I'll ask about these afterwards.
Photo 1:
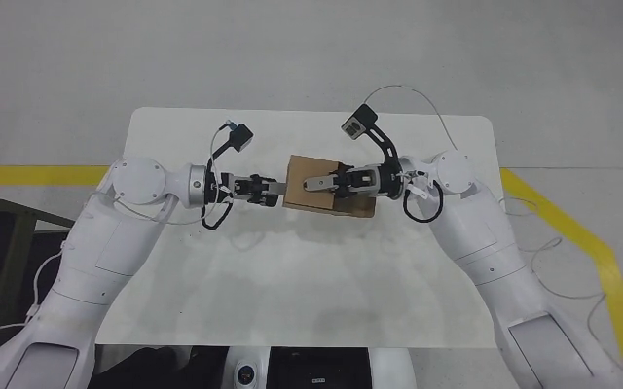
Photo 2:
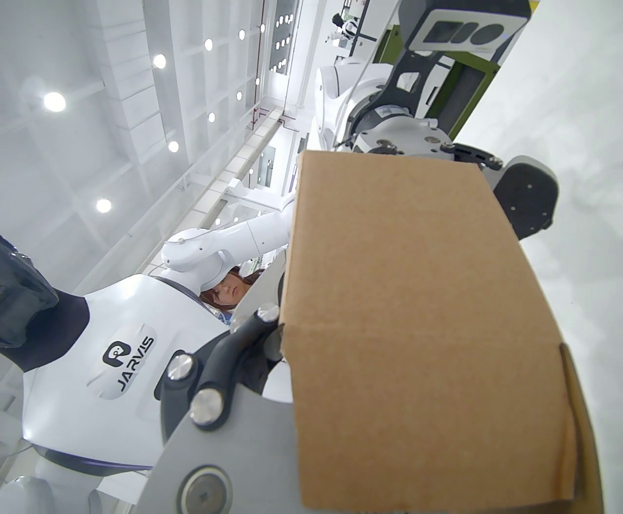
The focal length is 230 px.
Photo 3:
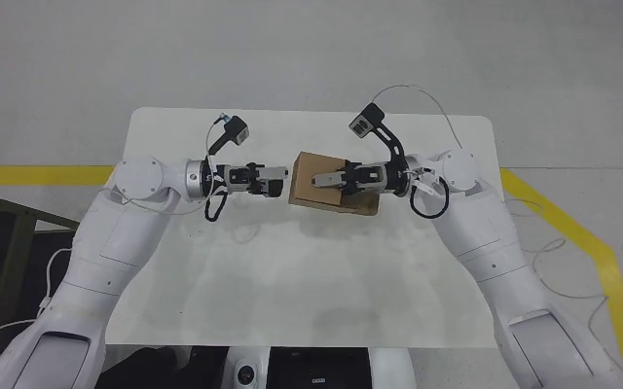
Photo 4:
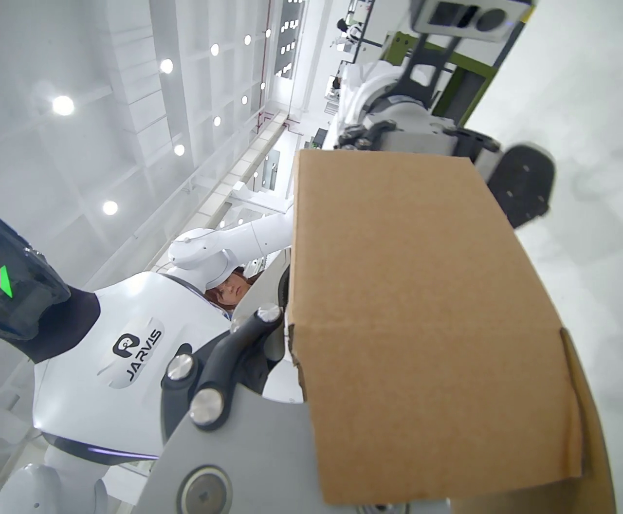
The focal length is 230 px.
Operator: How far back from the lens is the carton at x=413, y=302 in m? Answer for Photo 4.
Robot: 0.06
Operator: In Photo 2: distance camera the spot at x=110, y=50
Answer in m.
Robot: 3.29
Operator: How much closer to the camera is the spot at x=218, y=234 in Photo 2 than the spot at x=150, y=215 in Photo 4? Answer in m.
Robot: 4.16
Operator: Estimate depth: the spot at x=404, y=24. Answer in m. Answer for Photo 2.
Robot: 0.13
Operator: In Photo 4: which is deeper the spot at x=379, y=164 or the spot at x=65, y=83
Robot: spot at x=65, y=83
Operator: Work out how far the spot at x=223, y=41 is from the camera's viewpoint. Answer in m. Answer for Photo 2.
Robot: 5.09
